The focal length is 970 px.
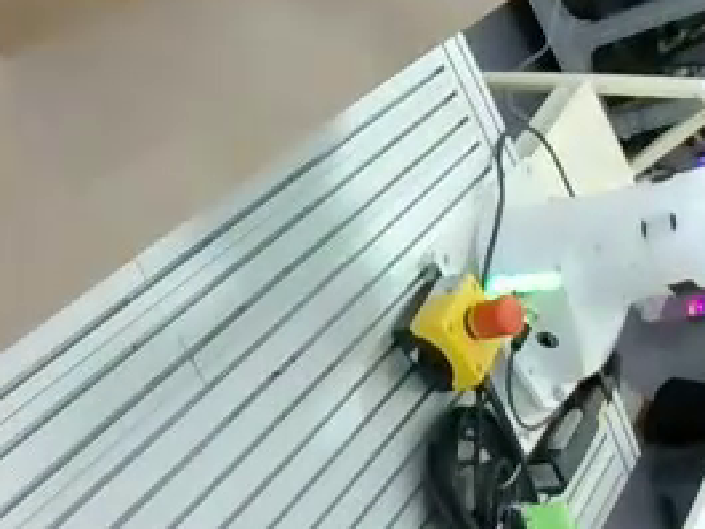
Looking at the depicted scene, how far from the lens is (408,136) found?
0.937 meters

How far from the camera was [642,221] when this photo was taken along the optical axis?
0.862m

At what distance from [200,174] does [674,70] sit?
223.6cm

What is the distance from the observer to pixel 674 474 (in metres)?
2.710

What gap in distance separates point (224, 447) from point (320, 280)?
17.5cm

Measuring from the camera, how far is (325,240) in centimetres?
82.5

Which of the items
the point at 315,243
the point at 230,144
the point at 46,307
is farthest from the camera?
the point at 315,243

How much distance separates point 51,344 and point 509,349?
49.0 centimetres

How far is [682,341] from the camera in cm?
289.1

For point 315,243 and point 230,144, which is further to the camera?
point 315,243

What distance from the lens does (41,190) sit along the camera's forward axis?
1.535 feet

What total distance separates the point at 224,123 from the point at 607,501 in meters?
0.754

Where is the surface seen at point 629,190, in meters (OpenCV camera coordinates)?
(0.263, -0.070, 0.891)

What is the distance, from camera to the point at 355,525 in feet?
2.620

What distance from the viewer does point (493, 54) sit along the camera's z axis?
100.70 inches

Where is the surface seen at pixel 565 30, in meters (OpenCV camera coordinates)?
(0.595, -0.640, 2.581)

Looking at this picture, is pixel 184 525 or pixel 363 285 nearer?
pixel 184 525

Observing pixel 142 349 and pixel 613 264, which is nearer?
pixel 142 349

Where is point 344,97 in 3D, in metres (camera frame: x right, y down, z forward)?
(-0.004, -0.115, 0.658)

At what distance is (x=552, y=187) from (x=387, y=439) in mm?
441

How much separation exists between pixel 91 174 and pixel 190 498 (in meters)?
0.286

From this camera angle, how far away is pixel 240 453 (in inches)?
28.36

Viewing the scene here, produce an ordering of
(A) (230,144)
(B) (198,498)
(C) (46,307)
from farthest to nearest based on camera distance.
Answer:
1. (B) (198,498)
2. (A) (230,144)
3. (C) (46,307)
